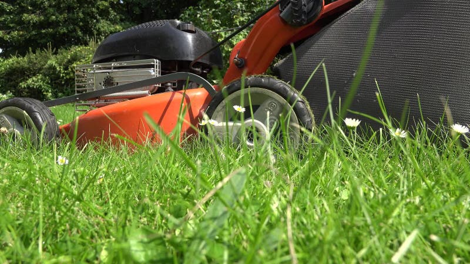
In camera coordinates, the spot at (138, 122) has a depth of 1363 mm.
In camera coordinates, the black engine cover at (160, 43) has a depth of 1476 mm.
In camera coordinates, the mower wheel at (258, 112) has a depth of 1253 mm.
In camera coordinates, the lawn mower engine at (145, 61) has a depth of 1462 mm.
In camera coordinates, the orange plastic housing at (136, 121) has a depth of 1362 mm.
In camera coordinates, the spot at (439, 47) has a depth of 1175 mm.
